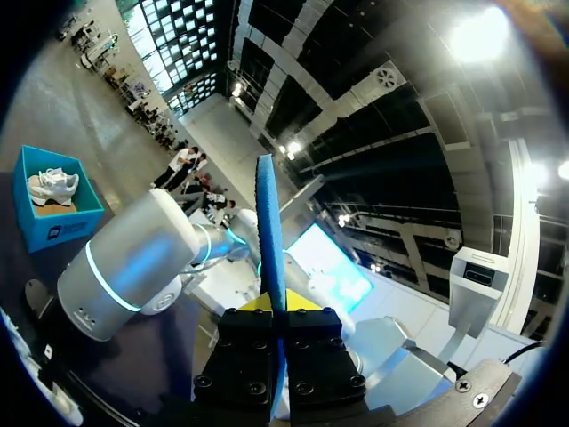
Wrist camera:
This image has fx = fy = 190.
(1) From the viewpoint of this shot, is the surface at [356, 167] under 10 meters away? Reply YES or NO.
Solution: YES
(2) From the viewpoint of this shot, is the surface at [209, 144] under 10 meters away? Reply YES or NO.
Solution: YES
(3) From the viewpoint of this shot, is the surface at [364, 110] under 2 meters away? Reply YES or NO.
Solution: NO
